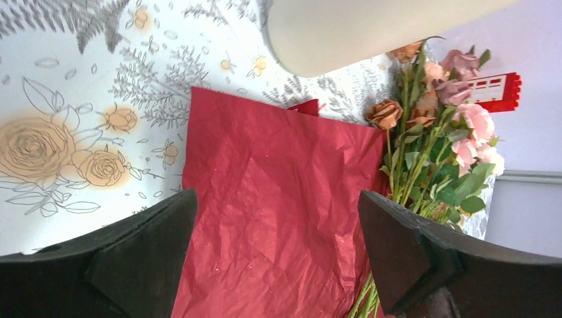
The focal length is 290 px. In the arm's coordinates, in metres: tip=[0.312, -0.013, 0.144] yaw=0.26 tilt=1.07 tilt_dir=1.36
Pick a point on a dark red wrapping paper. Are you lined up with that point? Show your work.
Dark red wrapping paper: at (281, 165)
Going straight down, the gripper lands at: (184, 185)
Error right in the image ≈ 0.101 m
Error up in the image ≈ 0.019 m
Image right, in the arm's axes = (cos(yaw), sin(yaw)) = (cos(0.26), sin(0.26)) = (0.966, 0.257)
Image up, in the arm's axes = (-sin(yaw), cos(yaw)) = (-0.257, 0.966)
Move = error right × image right + error up × image up = 0.101 × (0.966, 0.257) + 0.019 × (-0.257, 0.966) = (0.093, 0.044) m
New position = tip + move = (0.312, -0.013) + (0.093, 0.044) = (0.405, 0.031) m
Length of the move = √(0.093² + 0.044²) = 0.103 m
Lined up (within 0.02 m)? 0.103 ≥ 0.02, so no
